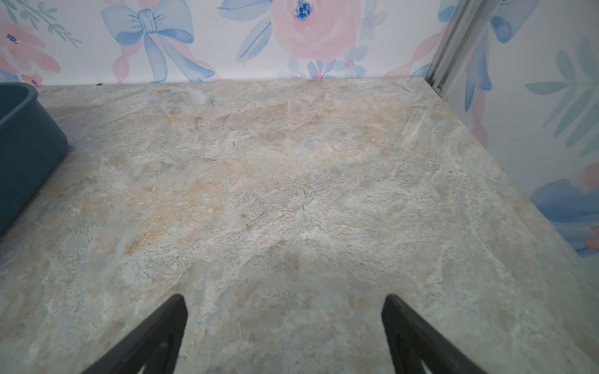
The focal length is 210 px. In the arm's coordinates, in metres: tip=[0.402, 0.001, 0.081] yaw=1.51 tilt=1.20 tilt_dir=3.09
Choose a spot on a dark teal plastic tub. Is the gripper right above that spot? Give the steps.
Dark teal plastic tub: pixel (36, 160)
Spot straight below the gripper: (288, 336)
Error right in the image ≈ -0.261 m
Error up in the image ≈ 0.136 m
Image right, in the arm's axes = (cos(yaw), sin(yaw)) = (cos(1.51), sin(1.51)) = (0.061, 0.998)
Image up, in the arm's axes = (-sin(yaw), cos(yaw)) = (-0.998, 0.061)
Move = error right · image right + error up · image up = -0.261 · (0.061, 0.998) + 0.136 · (-0.998, 0.061) = (-0.152, -0.252) m
New position = tip + move = (0.402, 0.001) + (-0.152, -0.252) = (0.250, -0.251) m
Length of the move = √((-0.152)² + (-0.252)²) = 0.294 m
Lined up (within 0.02 m)? 0.294 ≥ 0.02, so no
